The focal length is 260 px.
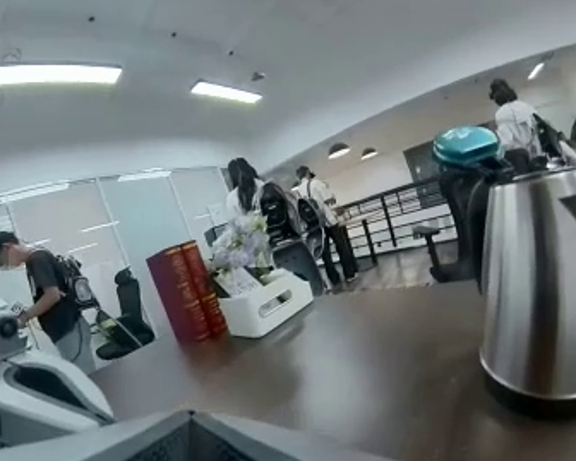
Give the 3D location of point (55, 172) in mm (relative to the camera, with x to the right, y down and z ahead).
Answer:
(-2599, -850, 2270)

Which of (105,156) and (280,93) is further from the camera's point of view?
(280,93)

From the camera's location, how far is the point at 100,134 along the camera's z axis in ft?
9.408

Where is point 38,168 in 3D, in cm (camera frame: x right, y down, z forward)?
(-272.6, -89.7, 211.0)

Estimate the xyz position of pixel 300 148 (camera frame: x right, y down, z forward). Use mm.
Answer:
(253, -1418, 4683)

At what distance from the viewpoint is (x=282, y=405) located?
0.983 ft

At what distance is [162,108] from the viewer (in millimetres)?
3831

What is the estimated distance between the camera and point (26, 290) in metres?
1.709

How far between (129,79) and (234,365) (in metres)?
3.909

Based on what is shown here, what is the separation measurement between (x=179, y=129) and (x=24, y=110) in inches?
91.24

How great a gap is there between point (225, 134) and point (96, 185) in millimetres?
2725

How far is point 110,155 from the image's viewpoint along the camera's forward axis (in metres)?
2.913

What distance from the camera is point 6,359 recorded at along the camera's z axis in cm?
9.6

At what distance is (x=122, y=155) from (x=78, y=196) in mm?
916

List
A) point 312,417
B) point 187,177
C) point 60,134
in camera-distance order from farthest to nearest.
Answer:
point 187,177 → point 60,134 → point 312,417

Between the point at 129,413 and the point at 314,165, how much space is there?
5471 millimetres

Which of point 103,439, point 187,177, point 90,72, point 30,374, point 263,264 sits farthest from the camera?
point 187,177

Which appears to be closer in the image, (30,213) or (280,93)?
(30,213)

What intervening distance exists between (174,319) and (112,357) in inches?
73.48

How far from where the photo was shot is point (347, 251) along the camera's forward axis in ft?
12.645

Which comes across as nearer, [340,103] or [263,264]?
[263,264]

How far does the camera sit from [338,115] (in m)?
4.223

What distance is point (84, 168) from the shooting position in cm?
257.8
